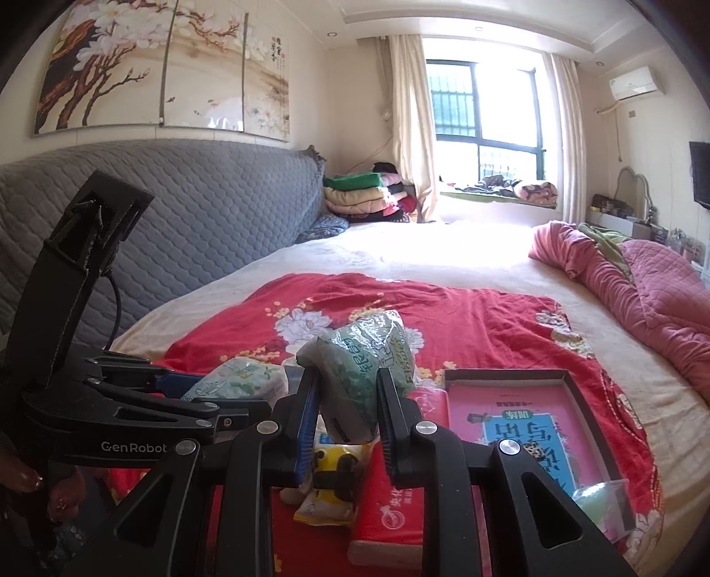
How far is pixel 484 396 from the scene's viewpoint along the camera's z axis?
352 mm

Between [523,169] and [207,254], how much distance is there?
3789mm

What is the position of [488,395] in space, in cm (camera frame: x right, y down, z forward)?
(20.5, 13.5, 35.3)

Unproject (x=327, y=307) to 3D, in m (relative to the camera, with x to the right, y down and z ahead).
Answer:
(-0.054, 0.010, 0.676)

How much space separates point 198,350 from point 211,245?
0.582 meters

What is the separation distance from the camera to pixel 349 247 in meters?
1.231

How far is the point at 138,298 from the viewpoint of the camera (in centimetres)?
62.2

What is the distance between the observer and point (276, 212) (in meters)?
1.346

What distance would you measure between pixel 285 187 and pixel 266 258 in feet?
1.833

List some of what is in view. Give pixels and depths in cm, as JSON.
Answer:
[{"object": "open box", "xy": [515, 375], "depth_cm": 35.8}]

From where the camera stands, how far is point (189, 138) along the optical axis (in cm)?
94.1

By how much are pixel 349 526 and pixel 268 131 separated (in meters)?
1.984

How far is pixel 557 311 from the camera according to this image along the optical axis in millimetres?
569

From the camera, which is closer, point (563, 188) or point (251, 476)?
point (251, 476)

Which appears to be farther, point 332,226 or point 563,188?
point 563,188

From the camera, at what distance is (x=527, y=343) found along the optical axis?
44.2 centimetres

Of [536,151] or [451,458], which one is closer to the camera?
[451,458]

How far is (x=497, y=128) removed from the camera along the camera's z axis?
2.682m
